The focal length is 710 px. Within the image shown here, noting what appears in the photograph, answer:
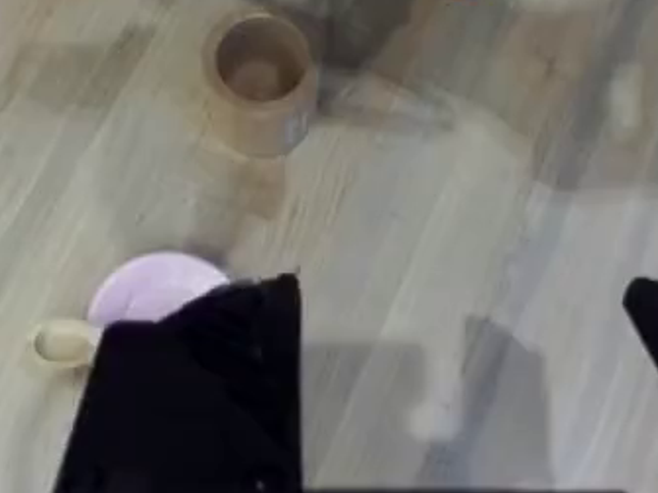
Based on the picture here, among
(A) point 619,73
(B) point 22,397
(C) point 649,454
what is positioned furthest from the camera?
(A) point 619,73

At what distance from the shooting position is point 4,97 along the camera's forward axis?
0.380 m

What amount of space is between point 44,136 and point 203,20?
109 millimetres

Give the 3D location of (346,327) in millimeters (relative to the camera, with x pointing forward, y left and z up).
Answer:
(371, -9, -42)

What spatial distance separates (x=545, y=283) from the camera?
1.272 ft

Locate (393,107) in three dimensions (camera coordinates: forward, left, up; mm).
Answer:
(401, -36, 78)

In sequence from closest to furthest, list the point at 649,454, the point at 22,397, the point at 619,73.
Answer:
the point at 22,397 < the point at 649,454 < the point at 619,73

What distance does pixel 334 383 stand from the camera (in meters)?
0.365

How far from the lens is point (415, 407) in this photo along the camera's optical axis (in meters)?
0.367

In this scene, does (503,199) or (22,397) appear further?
(503,199)

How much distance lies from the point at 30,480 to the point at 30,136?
176mm

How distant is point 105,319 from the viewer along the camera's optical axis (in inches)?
13.80

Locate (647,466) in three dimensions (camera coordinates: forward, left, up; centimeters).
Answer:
(37.3, -16.2, -11.2)

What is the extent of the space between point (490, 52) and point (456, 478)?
0.773 ft

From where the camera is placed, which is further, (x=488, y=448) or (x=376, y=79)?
(x=376, y=79)

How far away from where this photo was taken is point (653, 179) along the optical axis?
16.03 inches

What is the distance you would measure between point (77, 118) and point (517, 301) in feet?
0.838

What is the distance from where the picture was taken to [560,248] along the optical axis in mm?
393

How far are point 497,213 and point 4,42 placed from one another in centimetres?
28.7

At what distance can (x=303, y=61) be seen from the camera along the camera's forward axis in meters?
0.346

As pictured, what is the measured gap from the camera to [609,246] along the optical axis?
15.60 inches

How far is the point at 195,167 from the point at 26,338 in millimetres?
123

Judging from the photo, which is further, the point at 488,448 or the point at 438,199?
the point at 438,199
